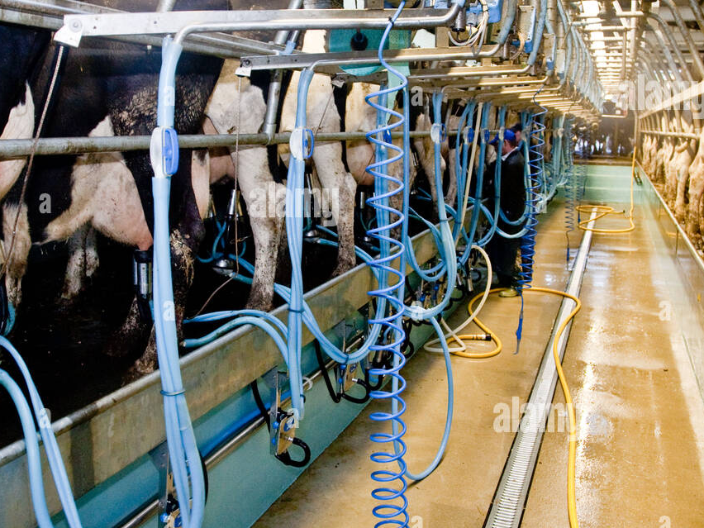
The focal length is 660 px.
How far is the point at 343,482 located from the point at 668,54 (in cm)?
933

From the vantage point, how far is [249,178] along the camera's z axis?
3707mm

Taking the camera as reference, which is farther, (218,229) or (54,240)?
(218,229)

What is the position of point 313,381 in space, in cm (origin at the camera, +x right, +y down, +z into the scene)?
(-18, 53, 300)

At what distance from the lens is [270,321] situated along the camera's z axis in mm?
2413

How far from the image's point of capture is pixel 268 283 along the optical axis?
3.43 meters

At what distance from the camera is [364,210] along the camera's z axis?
5817 millimetres

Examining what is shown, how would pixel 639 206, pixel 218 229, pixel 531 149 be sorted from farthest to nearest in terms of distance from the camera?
pixel 639 206 > pixel 531 149 > pixel 218 229

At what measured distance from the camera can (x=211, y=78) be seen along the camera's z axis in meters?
2.90

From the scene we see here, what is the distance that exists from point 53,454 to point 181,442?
0.28 meters

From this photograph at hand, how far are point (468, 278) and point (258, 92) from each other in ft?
9.37

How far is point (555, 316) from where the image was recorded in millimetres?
5734

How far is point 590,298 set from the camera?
6.43 metres

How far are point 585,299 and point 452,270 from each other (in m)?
3.33

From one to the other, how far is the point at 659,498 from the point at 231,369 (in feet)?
6.49

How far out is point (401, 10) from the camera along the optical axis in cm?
145

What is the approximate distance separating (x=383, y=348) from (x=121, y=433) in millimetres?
846

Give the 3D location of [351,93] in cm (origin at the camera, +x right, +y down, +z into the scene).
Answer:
(-1, -120, 460)

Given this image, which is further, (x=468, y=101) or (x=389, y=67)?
(x=468, y=101)

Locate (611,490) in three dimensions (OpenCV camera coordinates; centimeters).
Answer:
(111, 98, 300)

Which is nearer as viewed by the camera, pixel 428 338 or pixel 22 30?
pixel 22 30

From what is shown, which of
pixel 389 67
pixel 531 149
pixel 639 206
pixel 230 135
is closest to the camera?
pixel 389 67

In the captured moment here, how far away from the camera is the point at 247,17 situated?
1391mm
